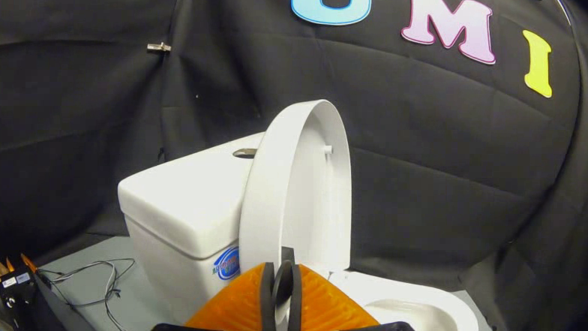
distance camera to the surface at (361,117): 0.712 m
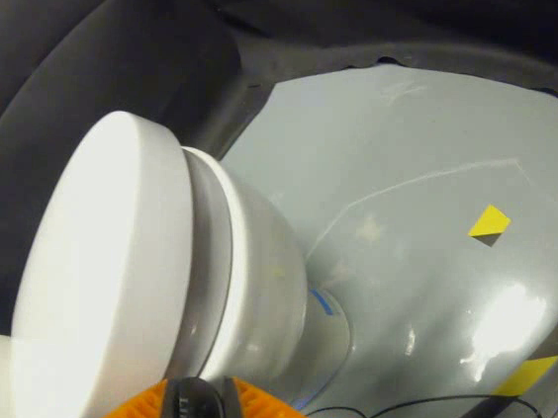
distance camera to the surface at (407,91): 0.516 m
